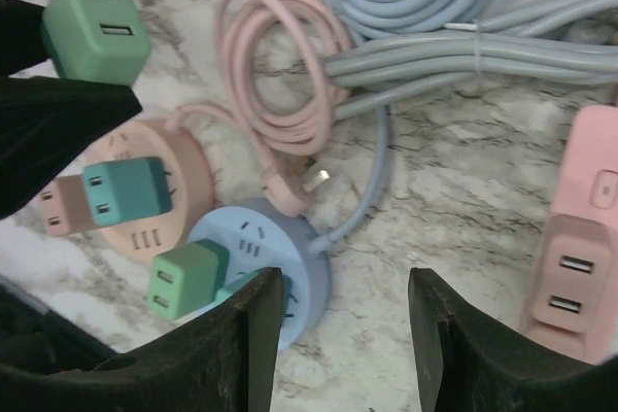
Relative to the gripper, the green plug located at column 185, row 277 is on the left.
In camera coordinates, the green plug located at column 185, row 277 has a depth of 27 centimetres.
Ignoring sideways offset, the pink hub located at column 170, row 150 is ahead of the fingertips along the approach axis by 16 centimetres.
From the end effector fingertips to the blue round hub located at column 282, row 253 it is 15 centimetres.
